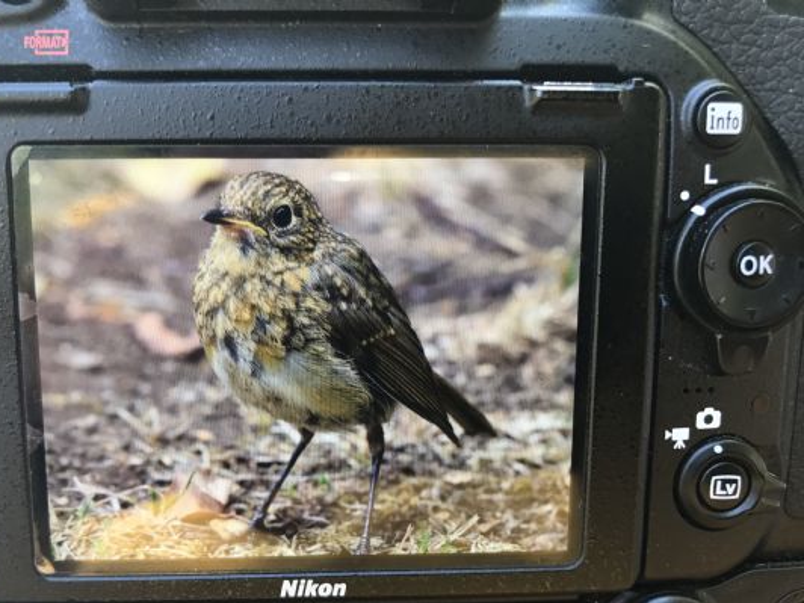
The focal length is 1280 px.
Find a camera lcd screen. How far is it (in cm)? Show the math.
Position in the image: (301, 355)
Endpoints: (24, 351), (582, 360)
Apparent size = √((582 − 24)² + (360 − 351)²) = 558 px
Real size ≈ 6.7 cm
Distance from the camera = focal length × real size / apparent size = 1280 × 6.7 / 558 = 15.4 cm
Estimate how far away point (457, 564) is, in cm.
15.4
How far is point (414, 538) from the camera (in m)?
0.16
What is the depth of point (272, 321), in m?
0.15
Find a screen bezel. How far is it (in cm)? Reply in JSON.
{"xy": [256, 123], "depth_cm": 14.6}
